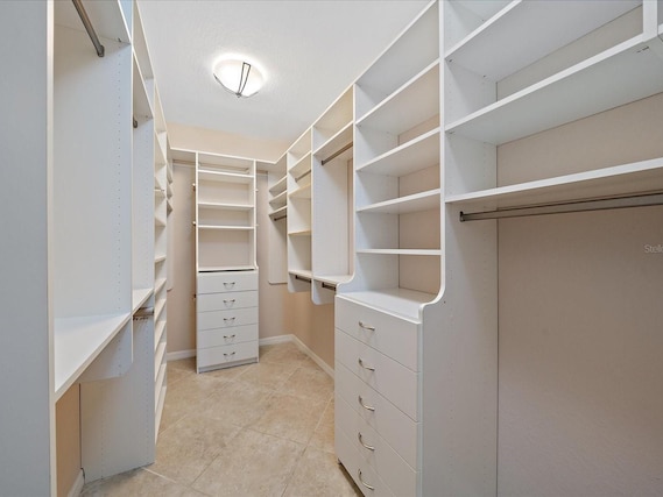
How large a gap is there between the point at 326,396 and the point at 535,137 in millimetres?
2344

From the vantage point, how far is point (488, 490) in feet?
4.43

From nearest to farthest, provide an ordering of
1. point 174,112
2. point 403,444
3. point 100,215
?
point 100,215, point 403,444, point 174,112

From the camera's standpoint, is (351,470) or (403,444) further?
(351,470)

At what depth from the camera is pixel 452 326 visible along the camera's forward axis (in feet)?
3.96

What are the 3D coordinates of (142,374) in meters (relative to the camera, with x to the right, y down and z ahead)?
(-1.12, 0.75, 1.57)

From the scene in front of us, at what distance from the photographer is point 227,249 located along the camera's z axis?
3371 mm

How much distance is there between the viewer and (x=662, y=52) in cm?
75

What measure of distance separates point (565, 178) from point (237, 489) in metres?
2.04

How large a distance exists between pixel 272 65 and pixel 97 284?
2021 millimetres

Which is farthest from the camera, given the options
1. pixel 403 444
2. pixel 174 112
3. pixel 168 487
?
pixel 174 112

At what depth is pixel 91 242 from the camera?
3.23ft

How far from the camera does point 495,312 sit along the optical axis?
1.37m

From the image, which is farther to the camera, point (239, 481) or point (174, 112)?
point (174, 112)

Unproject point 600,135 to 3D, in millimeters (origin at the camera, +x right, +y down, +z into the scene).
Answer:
(969, -410, 1061)

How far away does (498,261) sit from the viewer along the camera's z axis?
4.50 feet

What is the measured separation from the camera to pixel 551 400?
47.5 inches

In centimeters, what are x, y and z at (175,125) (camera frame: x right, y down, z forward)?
(-183, -144, 310)

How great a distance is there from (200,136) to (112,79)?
2433mm

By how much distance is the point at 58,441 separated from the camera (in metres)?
1.21

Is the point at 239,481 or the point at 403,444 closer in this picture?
the point at 403,444

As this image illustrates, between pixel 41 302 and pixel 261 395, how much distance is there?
2297 mm

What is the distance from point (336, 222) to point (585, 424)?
5.94 feet
